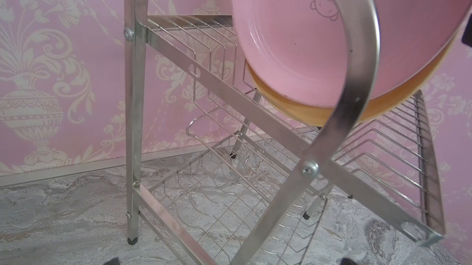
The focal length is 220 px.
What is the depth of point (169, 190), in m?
0.47
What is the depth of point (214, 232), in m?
0.44
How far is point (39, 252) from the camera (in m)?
0.33
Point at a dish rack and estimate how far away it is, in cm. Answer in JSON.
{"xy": [234, 211], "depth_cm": 48.8}
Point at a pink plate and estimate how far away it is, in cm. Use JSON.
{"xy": [289, 29], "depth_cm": 23.0}
